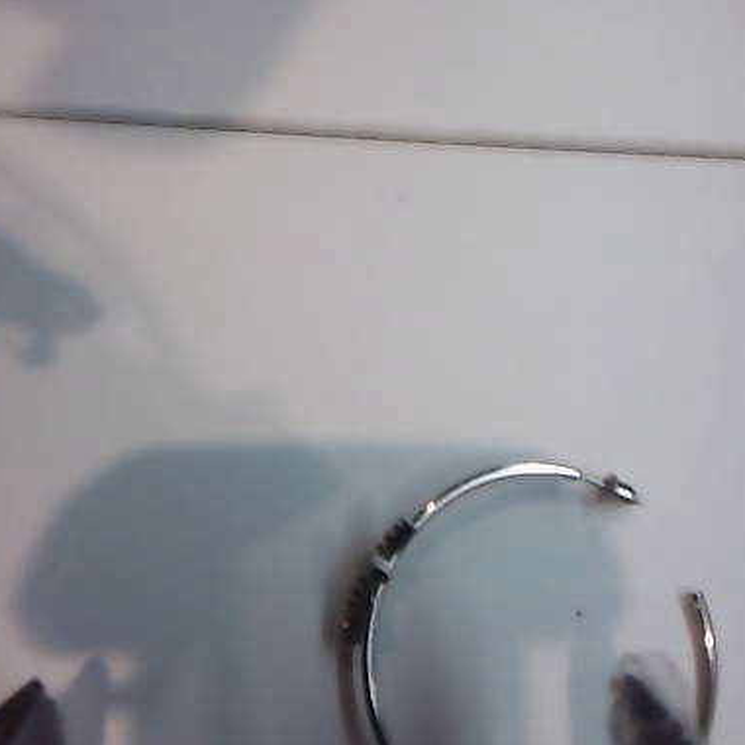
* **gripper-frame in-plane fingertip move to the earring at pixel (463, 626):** 0.6in to the right, 0.8in down
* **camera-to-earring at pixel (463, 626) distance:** 5.1in
